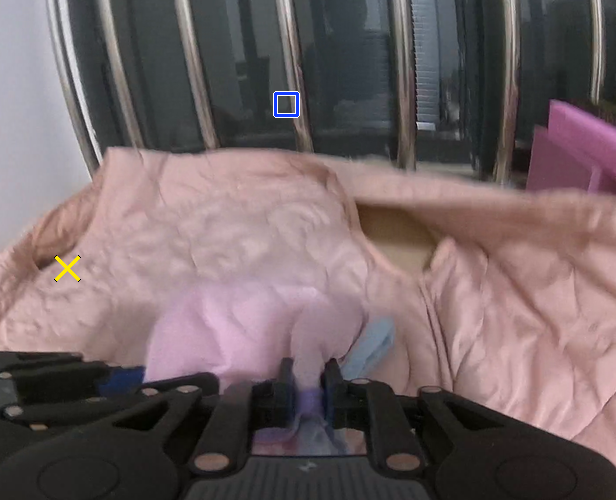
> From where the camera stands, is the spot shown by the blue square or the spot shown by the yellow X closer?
the spot shown by the yellow X
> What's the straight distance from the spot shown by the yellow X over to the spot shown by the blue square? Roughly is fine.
347 millimetres
